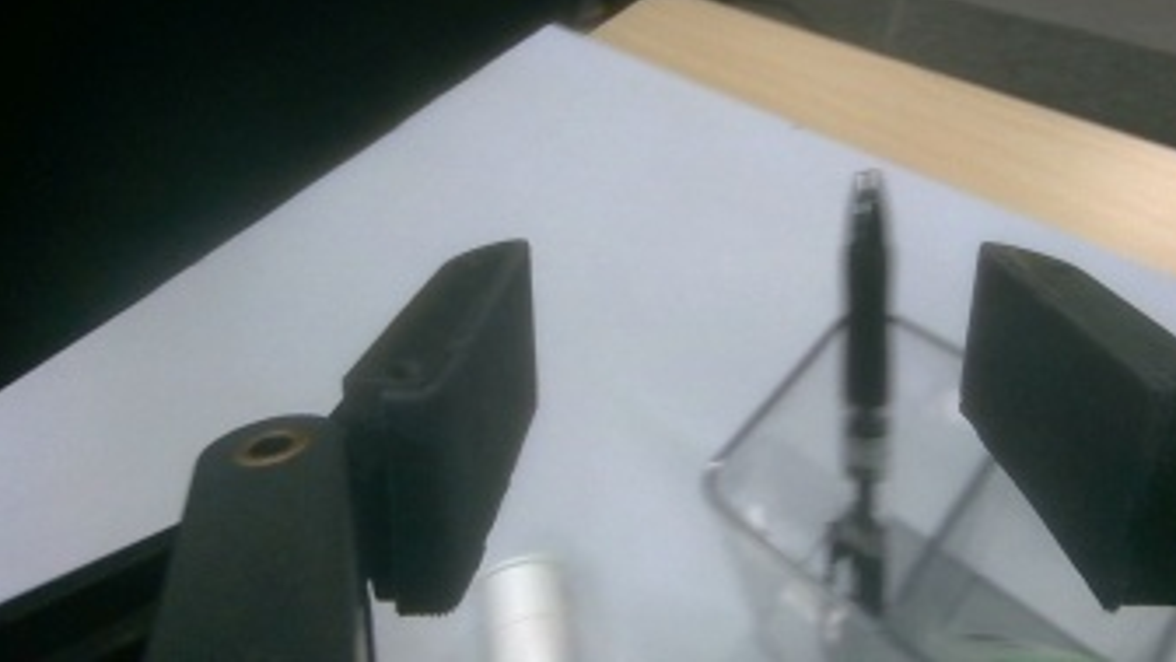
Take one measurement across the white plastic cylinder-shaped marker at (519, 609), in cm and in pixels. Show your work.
Real span ≈ 2.3 cm
Opposite edges: (488, 612), (565, 606)
Apparent span = √((565 − 488)² + (612 − 606)²) = 77 px
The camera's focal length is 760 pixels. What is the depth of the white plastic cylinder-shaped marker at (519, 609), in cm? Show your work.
Distance from the camera = focal length × real span / apparent span = 760 × 2.3 / 77 = 22.7 cm
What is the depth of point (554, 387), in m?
0.303
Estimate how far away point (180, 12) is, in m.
0.635
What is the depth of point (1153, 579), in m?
0.072
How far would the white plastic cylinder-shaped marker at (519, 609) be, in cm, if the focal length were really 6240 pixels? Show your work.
Distance from the camera = focal length × real span / apparent span = 6240 × 2.3 / 77 = 186.4 cm
